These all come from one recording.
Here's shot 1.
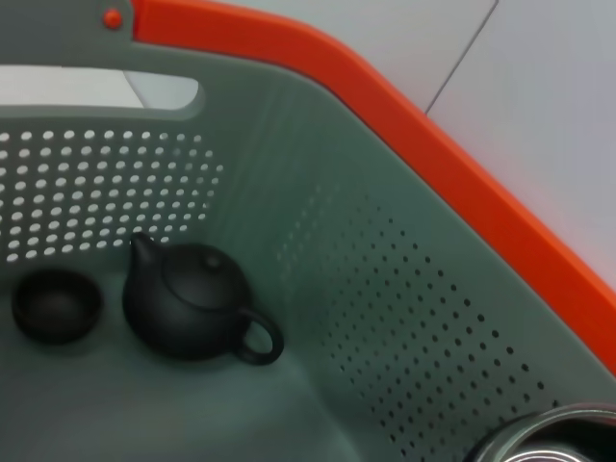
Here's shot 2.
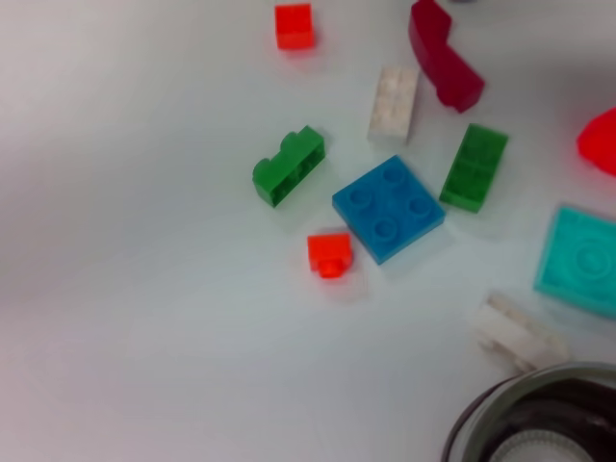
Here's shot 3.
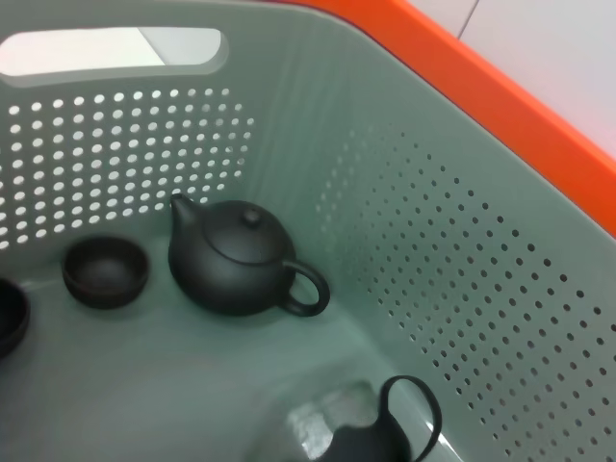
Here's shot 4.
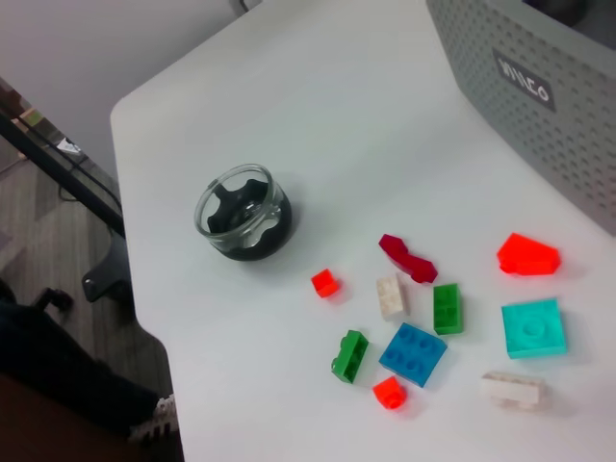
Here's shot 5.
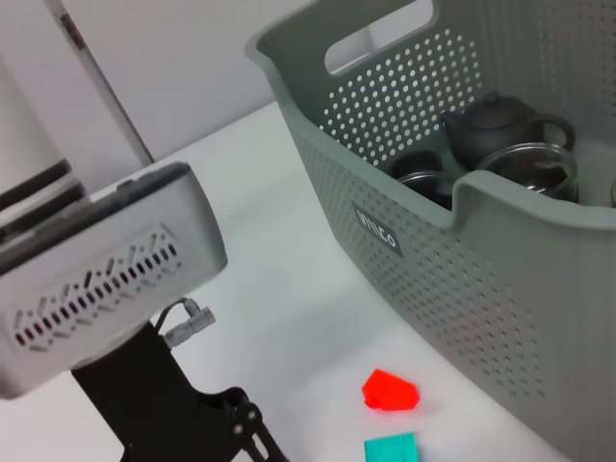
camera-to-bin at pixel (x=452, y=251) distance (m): 0.287
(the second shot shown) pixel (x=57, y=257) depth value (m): 0.225
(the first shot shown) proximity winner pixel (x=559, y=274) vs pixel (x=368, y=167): pixel (x=559, y=274)
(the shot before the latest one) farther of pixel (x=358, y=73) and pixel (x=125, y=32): pixel (x=125, y=32)
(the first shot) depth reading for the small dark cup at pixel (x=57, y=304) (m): 0.335
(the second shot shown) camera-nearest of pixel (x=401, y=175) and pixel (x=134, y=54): pixel (x=401, y=175)
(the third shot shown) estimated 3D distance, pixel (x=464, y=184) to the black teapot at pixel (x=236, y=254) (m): 0.139
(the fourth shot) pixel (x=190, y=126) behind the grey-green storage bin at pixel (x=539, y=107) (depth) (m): 0.333
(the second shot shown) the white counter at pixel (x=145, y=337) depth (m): 0.212
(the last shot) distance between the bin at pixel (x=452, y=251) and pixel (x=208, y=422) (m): 0.145
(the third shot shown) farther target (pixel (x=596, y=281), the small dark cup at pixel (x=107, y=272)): small dark cup at pixel (x=107, y=272)
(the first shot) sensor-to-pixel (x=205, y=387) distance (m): 0.362
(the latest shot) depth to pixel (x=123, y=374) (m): 0.256
